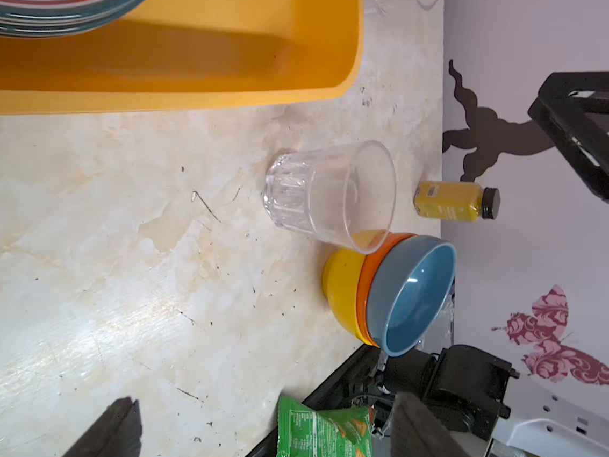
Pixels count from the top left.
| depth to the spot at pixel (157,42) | 22.1cm |
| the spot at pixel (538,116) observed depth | 29.3cm |
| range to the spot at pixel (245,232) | 30.9cm |
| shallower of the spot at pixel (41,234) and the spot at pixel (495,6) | the spot at pixel (41,234) |
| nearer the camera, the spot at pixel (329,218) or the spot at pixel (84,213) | the spot at pixel (84,213) |
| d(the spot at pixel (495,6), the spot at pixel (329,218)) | 56.8cm |
